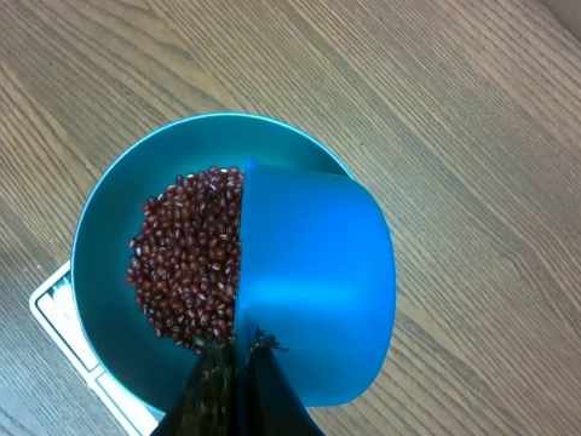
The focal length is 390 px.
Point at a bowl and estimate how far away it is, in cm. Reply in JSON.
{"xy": [208, 139], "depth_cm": 23.7}
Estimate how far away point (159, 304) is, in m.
0.257
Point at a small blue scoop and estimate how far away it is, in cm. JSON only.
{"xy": [316, 297], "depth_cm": 9.6}
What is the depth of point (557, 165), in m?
0.320
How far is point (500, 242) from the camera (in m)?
0.315
